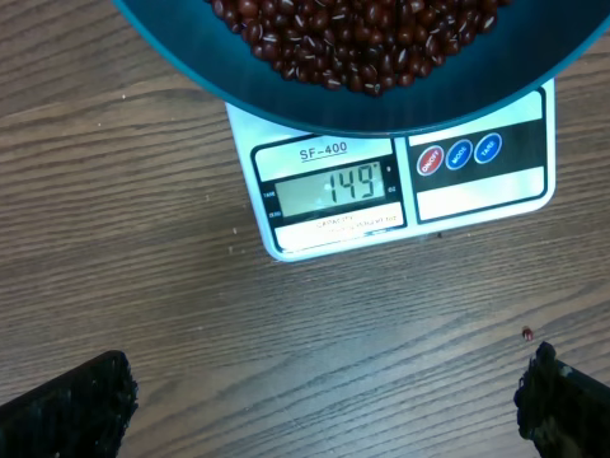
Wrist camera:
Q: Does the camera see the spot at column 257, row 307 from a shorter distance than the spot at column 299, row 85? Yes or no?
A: No
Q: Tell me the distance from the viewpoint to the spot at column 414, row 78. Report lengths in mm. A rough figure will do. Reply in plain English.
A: About 166 mm from the camera.
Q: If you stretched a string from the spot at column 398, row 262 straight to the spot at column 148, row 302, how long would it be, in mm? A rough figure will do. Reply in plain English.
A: ~144 mm
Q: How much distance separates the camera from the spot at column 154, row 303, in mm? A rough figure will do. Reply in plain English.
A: It's roughly 242 mm from the lens.
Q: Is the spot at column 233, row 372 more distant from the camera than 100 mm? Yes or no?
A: Yes
